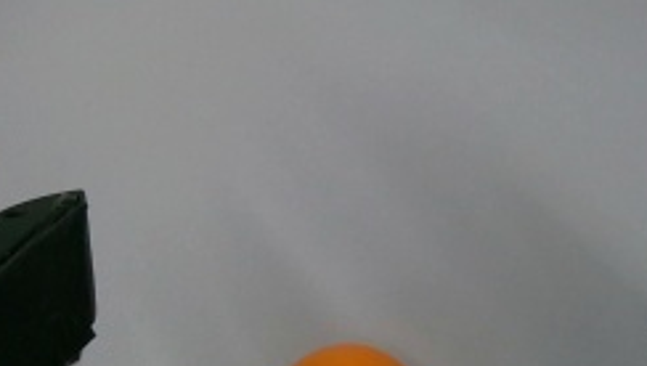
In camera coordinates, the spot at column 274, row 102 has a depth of 22.9 centimeters.
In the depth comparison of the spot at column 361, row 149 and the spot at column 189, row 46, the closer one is the spot at column 361, row 149.
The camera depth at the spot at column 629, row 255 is 18.0 centimeters.
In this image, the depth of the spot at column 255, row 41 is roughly 25.1 centimeters.
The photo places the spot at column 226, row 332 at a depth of 17.7 centimeters.
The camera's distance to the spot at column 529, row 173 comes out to 20.0 centimeters.
